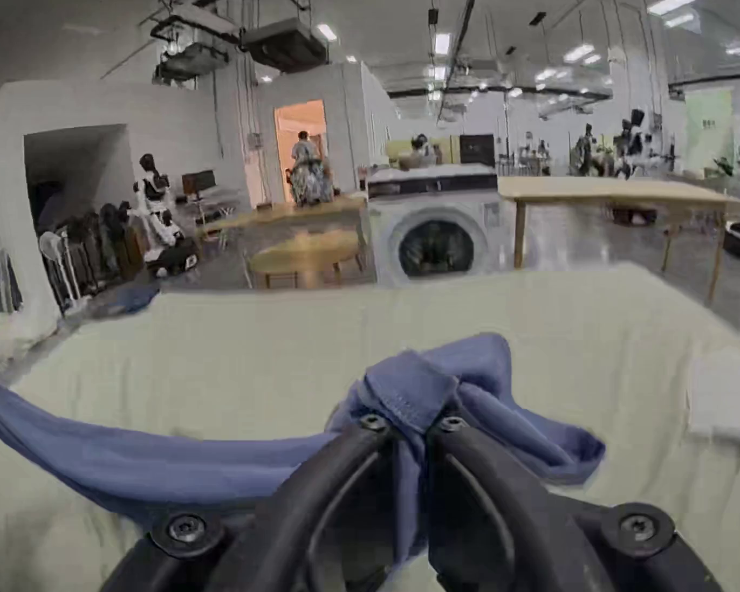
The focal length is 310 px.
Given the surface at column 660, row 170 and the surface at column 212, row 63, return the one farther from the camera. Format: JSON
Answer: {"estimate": "surface at column 212, row 63"}
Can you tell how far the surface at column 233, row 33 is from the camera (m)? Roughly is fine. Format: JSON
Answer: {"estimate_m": 3.8}
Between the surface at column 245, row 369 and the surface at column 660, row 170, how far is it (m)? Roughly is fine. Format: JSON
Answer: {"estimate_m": 4.8}
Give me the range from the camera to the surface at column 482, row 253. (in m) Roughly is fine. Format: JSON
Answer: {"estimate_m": 1.3}
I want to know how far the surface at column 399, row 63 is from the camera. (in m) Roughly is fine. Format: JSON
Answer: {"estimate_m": 6.7}
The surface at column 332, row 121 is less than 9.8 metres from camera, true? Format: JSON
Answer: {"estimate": true}
